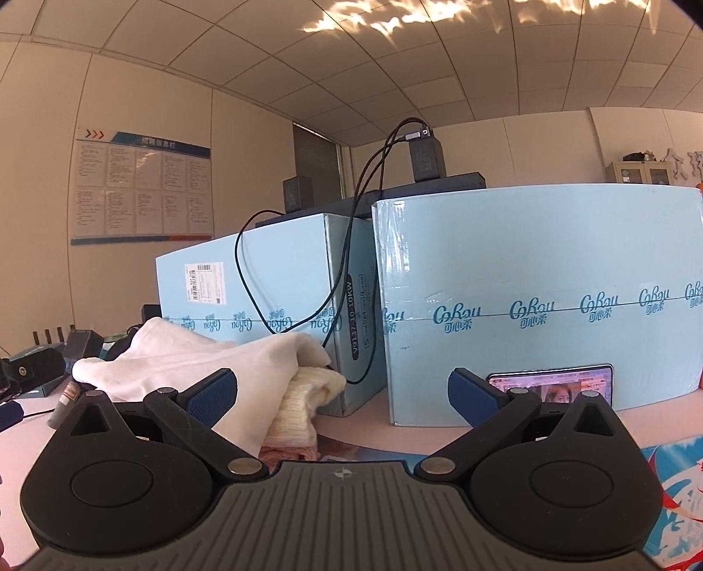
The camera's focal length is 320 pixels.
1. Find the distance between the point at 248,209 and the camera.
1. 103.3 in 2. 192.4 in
1.
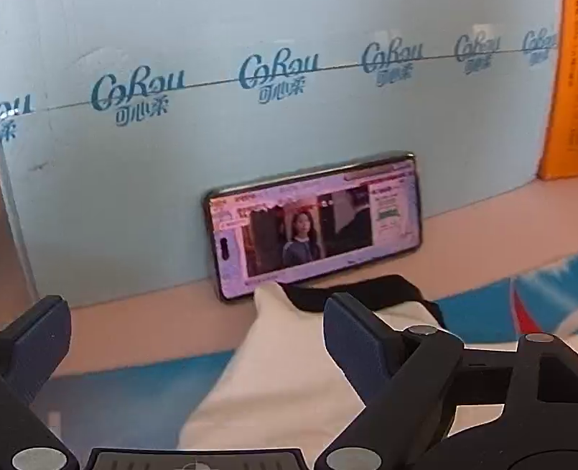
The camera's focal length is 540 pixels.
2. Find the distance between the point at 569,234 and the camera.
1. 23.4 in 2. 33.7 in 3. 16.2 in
3.
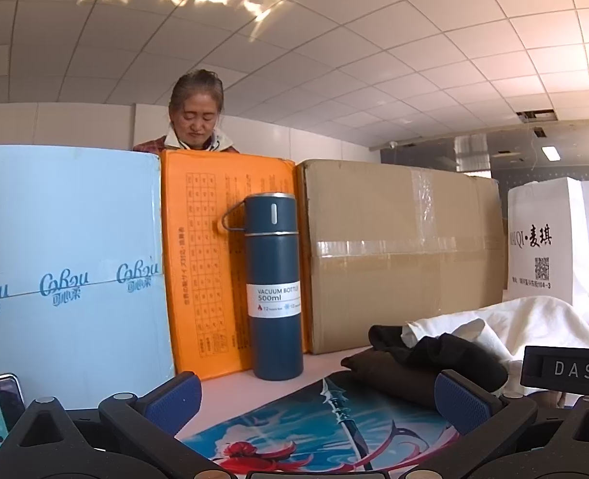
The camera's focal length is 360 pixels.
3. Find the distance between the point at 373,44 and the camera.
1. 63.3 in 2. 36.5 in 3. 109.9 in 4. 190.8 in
3.
